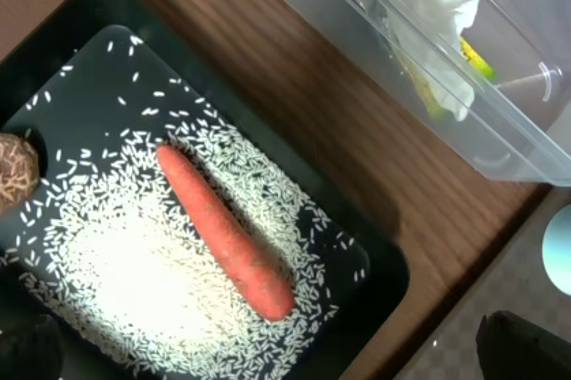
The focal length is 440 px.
How much space is there between your fingertips and the black tray seen at (x=100, y=7)?
Answer: about 246 mm
